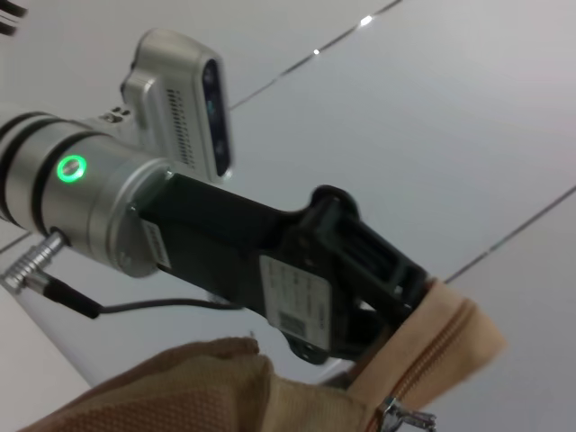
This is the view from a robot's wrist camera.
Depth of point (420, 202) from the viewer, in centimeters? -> Roughly 77.8 centimeters.
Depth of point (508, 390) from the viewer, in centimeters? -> Roughly 68.4 centimeters.
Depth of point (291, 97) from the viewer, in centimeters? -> Roughly 73.5 centimeters.
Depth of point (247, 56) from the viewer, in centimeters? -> Roughly 72.0 centimeters.
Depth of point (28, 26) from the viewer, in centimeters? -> Roughly 66.5 centimeters.
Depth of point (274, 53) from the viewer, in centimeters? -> Roughly 72.6 centimeters.
